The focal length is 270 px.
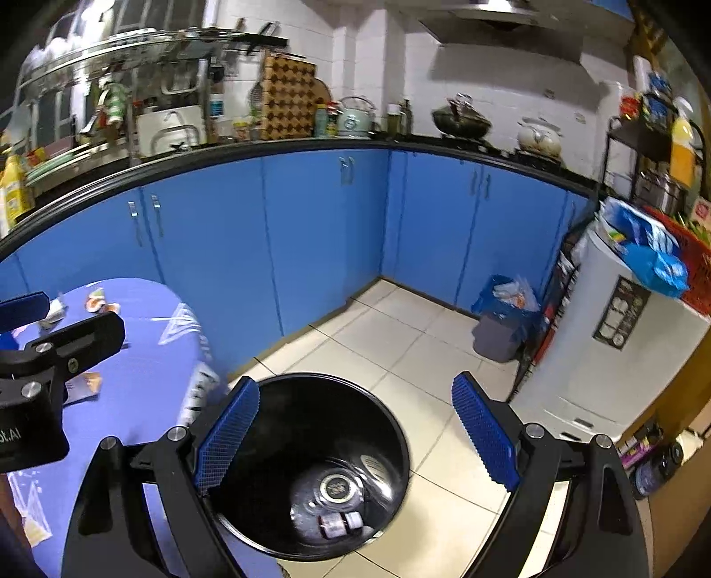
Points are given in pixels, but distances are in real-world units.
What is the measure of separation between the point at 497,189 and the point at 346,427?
1.034 metres

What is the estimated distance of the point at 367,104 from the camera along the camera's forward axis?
1.258m

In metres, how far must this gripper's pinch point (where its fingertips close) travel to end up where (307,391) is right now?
0.215

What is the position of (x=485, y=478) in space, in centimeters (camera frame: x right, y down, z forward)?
(39.5, 53.4, 63.1)

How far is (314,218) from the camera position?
0.951 metres

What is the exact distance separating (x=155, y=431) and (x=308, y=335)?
999 millimetres

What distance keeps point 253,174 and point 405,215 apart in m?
0.797

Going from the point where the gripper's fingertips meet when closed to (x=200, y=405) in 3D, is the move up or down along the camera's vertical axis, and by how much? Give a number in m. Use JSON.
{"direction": "down", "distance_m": 0.058}

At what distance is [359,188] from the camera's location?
3.547ft

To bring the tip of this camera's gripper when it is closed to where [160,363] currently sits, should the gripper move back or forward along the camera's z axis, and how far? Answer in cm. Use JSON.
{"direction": "forward", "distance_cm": 10.0}

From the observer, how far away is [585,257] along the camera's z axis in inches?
15.67

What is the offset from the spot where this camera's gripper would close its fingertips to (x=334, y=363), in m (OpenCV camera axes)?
(-0.083, 0.201, 0.905)

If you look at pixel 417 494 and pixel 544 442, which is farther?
pixel 417 494

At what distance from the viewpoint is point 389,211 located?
1.318 meters

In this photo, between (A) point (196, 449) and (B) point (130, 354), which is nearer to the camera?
(A) point (196, 449)

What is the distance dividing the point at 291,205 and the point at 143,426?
0.803m

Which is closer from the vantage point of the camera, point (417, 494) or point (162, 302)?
point (162, 302)

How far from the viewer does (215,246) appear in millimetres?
684

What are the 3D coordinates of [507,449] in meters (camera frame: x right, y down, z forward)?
(0.045, 0.044, 0.063)

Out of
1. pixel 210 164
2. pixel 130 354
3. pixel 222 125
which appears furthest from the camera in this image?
pixel 222 125

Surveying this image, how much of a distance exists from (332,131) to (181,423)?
5.272ft

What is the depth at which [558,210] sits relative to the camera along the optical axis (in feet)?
2.641

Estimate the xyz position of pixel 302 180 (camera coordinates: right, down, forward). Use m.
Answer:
(-0.176, -0.404, 0.831)

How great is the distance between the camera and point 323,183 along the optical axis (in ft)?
2.983

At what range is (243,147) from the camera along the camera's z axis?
0.622 meters

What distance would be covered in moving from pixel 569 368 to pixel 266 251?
0.893m

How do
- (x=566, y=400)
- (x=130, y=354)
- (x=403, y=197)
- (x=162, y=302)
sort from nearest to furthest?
(x=130, y=354) < (x=162, y=302) < (x=566, y=400) < (x=403, y=197)
